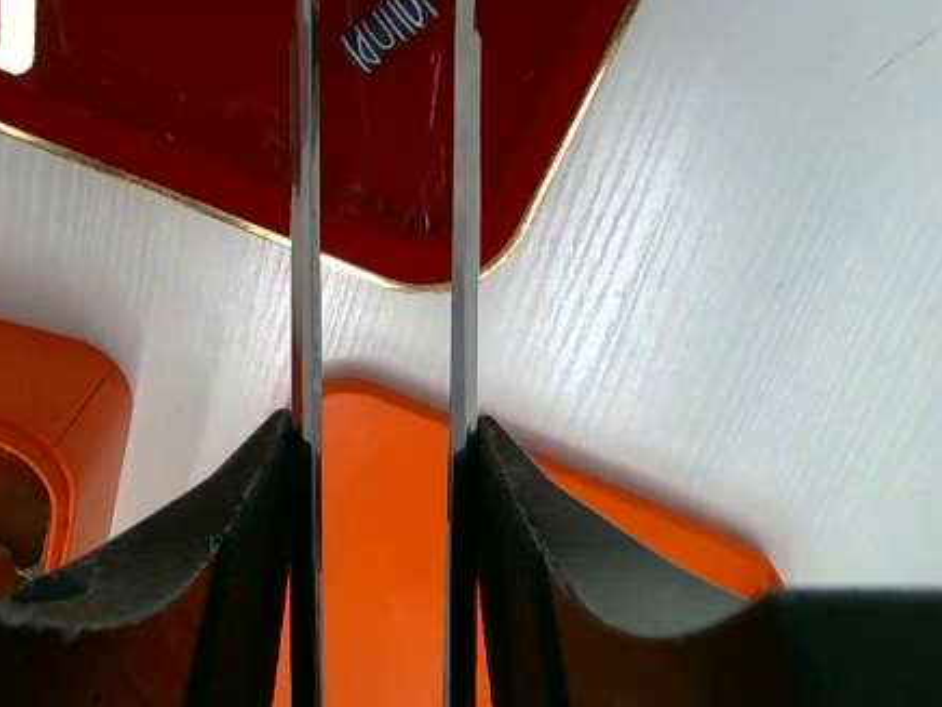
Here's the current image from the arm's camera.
Operator: Pulling the red tray @ (158,78) toward the side edge of the photo it's farthest from: right or left?
Robot: right
Operator: When adding a border on one side to centre the red tray @ (158,78), which side gets the border, left or right?
Robot: left
